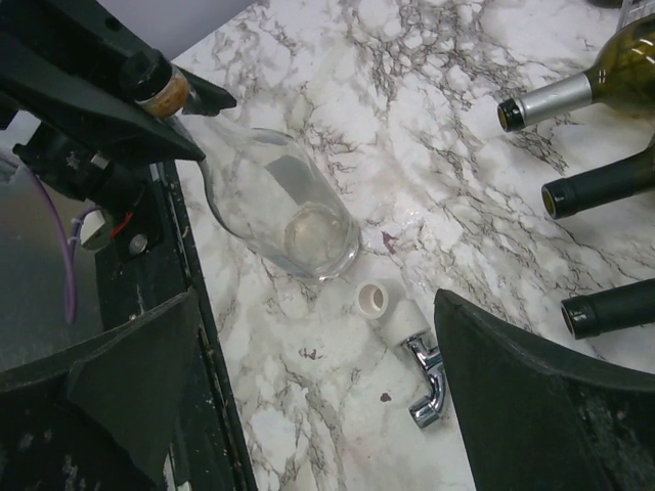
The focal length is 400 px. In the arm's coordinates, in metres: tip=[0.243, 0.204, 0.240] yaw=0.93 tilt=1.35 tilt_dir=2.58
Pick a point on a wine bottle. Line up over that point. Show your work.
Wine bottle: pixel (619, 81)
Where the gripper would land: (416, 384)
Error right in the picture ≈ 0.195 m
Error up in the picture ≈ 0.210 m
Picture right, in the arm's axes = (cos(yaw), sin(yaw)) = (cos(0.93), sin(0.93)) = (0.598, 0.802)
Picture up, in the arm's axes = (-sin(yaw), cos(yaw)) = (-0.802, 0.598)
Move = error right · picture right + error up · picture up = 0.195 · (0.598, 0.802) + 0.210 · (-0.802, 0.598) = (-0.052, 0.282) m
Goal = tip + move = (0.243, 0.204) + (-0.052, 0.282) = (0.191, 0.486) m
Length of the move = √((-0.052)² + 0.282²) = 0.287 m
Lined up before the move (within 0.02 m)? 0.287 ≥ 0.02, so no
